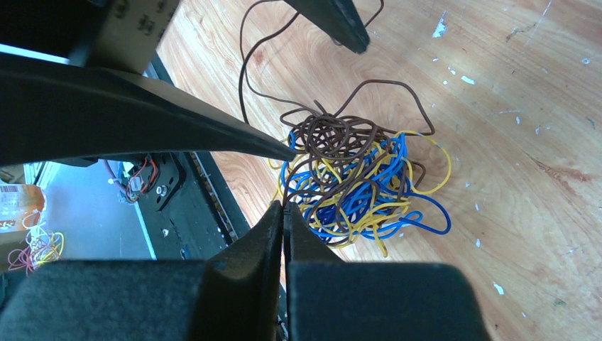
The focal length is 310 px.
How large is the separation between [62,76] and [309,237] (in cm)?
7.6

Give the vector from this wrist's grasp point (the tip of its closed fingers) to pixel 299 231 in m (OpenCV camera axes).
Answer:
(0.006, 0.001, -0.047)

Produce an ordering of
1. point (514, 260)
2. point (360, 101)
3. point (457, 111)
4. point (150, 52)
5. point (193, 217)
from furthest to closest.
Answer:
point (193, 217) → point (360, 101) → point (457, 111) → point (514, 260) → point (150, 52)

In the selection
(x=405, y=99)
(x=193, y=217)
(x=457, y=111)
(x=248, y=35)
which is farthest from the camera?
(x=193, y=217)

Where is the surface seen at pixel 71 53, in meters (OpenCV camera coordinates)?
(-0.071, -0.036, 0.095)

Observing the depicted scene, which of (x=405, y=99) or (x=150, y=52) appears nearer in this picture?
(x=150, y=52)

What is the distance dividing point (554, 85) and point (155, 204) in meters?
0.406

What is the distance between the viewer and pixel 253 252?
83 mm

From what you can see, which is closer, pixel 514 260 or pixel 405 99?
pixel 514 260

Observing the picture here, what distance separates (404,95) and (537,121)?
79mm

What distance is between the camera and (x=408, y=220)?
0.644 ft

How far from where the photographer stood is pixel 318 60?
0.265 metres

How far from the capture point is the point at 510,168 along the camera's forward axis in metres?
0.173

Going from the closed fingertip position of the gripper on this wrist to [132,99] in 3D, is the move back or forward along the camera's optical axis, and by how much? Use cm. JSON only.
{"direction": "back", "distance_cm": 6.8}

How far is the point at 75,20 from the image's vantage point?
0.091m

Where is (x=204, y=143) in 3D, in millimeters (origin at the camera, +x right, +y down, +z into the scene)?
(-33, -9, 106)

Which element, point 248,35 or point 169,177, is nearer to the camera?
point 248,35

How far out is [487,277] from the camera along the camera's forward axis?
175 millimetres

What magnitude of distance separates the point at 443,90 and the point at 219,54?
256 millimetres

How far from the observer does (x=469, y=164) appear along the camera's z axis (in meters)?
0.186

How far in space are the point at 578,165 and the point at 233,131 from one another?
174mm

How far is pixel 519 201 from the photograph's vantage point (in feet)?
0.555

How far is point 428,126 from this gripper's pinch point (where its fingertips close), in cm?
11.8

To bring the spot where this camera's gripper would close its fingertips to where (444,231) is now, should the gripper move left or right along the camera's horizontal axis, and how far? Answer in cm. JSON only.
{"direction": "right", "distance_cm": 9.7}

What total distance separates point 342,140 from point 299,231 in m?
0.079

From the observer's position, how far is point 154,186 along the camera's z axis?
39.7cm

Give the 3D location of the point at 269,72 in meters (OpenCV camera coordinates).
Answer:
(-0.028, -0.095, 0.300)
